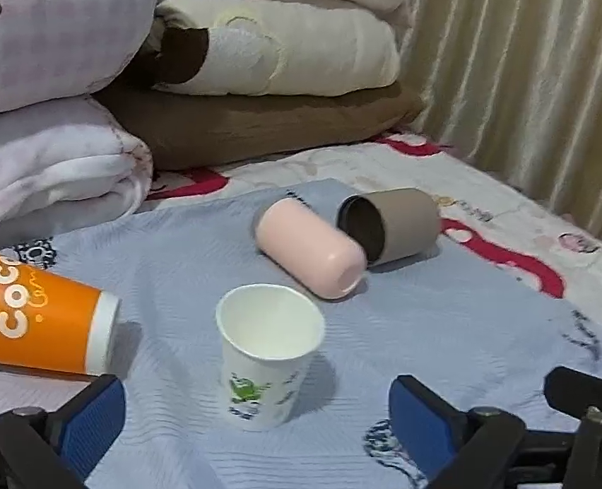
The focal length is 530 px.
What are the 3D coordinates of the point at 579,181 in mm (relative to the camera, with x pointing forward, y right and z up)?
(1098, 650, 147)

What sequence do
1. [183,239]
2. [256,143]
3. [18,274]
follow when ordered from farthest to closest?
[256,143] > [183,239] > [18,274]

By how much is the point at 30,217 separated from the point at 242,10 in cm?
40.6

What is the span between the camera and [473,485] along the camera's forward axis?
0.233ft

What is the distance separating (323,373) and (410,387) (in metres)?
0.28

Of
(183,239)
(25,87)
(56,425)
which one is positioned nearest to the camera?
(56,425)

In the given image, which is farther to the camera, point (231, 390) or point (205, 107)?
point (205, 107)

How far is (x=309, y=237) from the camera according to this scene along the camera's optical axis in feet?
1.61

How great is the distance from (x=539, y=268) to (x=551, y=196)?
49.8cm

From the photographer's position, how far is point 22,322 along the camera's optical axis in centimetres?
30.6

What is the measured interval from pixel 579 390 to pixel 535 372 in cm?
30.9

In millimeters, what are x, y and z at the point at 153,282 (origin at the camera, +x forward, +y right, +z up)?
(462, -133, -34)

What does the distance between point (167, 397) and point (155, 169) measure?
0.42 m

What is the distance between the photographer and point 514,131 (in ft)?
4.14

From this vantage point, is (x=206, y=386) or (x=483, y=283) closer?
(x=206, y=386)

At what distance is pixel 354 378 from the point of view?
0.41 m

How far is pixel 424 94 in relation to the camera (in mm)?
1470

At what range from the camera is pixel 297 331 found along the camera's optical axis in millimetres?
342

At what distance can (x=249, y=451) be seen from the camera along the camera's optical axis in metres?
0.33

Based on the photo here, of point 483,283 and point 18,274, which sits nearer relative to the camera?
point 18,274

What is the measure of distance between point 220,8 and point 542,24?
34.78 inches

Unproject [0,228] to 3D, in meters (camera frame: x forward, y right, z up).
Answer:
(0.436, -0.280, 0.017)

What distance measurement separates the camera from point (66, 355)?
319 millimetres
